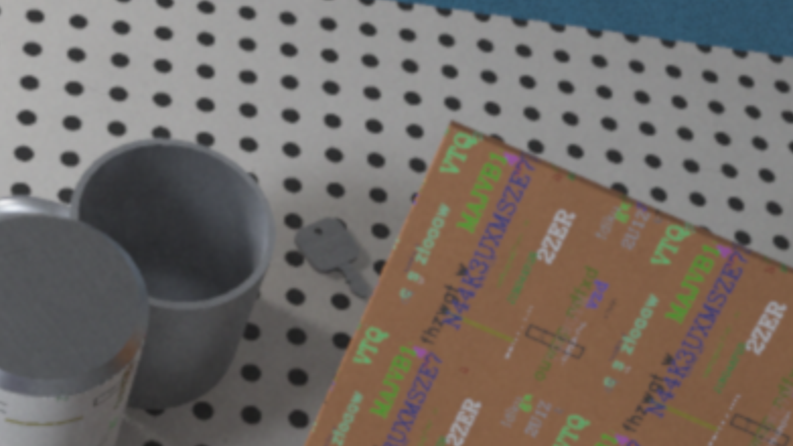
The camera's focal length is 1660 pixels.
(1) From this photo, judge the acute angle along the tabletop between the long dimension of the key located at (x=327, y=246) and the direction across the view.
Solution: approximately 54 deg
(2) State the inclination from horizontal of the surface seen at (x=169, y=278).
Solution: approximately 0 deg
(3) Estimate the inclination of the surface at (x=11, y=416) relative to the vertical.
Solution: approximately 0 deg
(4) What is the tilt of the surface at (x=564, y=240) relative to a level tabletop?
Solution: approximately 58 deg
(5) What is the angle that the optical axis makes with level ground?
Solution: approximately 51 deg
